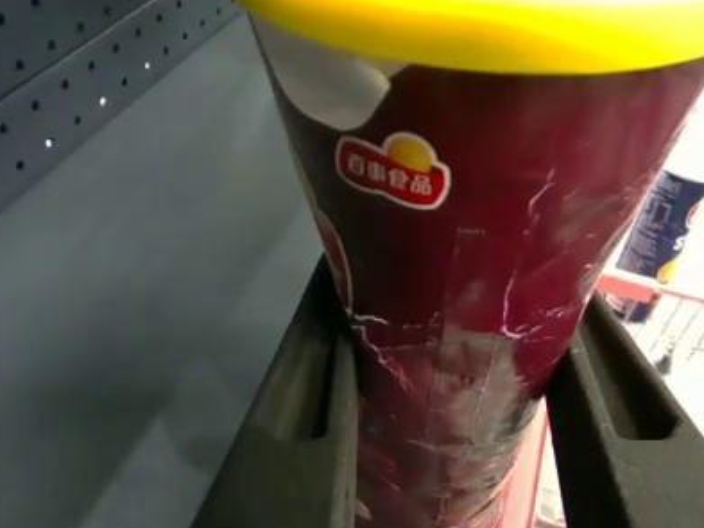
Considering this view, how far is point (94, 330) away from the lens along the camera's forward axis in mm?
285

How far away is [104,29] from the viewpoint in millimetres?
401

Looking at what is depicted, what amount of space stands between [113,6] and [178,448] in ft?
1.002

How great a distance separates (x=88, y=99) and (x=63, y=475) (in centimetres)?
25.7

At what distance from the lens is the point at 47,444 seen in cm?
24.3

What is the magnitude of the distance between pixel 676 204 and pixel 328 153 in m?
0.599

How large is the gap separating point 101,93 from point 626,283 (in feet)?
1.651

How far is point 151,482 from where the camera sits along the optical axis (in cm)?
23.0

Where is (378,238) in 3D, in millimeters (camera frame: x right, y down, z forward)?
(3, -3, 71)

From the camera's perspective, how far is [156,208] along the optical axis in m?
0.351

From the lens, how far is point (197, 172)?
0.378 m

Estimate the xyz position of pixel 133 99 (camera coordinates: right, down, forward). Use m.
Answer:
(-0.155, -0.117, 0.437)

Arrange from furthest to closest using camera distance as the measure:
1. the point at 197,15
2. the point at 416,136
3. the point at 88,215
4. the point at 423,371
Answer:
the point at 197,15 > the point at 88,215 > the point at 423,371 > the point at 416,136

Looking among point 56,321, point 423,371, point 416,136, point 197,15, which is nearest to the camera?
point 416,136

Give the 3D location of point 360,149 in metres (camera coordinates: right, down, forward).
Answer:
(0.001, -0.012, 0.062)

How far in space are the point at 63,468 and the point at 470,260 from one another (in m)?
0.225

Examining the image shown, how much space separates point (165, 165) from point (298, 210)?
0.326 ft

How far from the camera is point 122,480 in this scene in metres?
0.231

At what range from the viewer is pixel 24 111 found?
0.354 metres

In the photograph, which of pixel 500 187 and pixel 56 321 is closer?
pixel 500 187

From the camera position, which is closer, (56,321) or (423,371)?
(423,371)

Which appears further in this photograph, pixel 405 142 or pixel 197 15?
pixel 197 15

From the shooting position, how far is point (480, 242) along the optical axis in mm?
66
